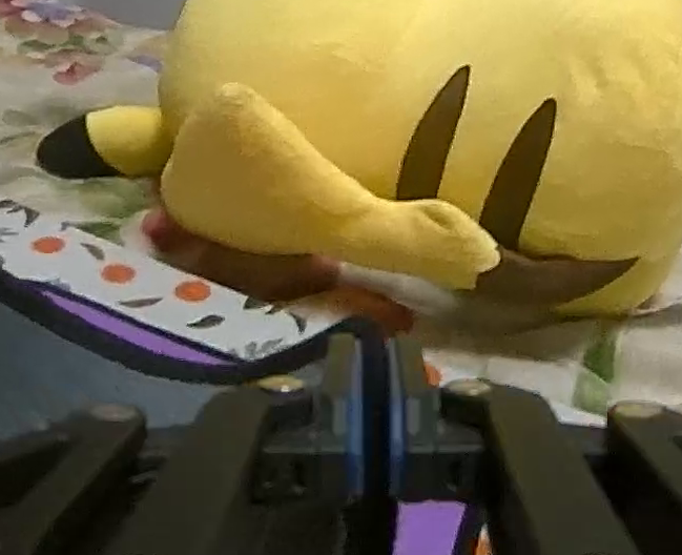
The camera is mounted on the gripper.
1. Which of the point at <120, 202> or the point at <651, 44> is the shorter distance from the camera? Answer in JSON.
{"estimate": "point at <651, 44>"}
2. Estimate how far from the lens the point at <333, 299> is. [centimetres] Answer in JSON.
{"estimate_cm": 48.1}
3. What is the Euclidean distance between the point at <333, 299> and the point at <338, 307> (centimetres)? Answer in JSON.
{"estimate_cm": 0.8}
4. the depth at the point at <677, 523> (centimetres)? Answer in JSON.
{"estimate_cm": 6.8}
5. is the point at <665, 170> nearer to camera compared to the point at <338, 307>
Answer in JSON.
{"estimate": true}
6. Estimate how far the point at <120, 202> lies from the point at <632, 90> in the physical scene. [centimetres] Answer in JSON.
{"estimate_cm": 36.4}
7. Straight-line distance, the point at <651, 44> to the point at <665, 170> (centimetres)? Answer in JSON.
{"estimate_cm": 7.3}
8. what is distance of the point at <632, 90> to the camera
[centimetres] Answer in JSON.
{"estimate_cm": 40.1}
